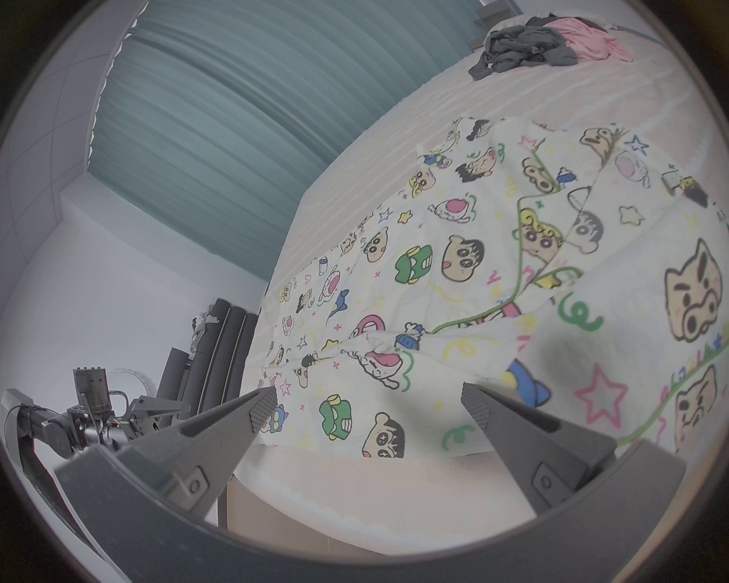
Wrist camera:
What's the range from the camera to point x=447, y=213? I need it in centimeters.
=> Estimated at 19.9 cm.
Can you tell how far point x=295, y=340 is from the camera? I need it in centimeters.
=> Somewhere near 30.8 cm.
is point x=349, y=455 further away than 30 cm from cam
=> no
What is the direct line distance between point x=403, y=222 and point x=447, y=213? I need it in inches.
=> approx 2.6 in
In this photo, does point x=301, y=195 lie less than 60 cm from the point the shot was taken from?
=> no
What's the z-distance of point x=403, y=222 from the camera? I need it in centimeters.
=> 25.1 cm from the camera.
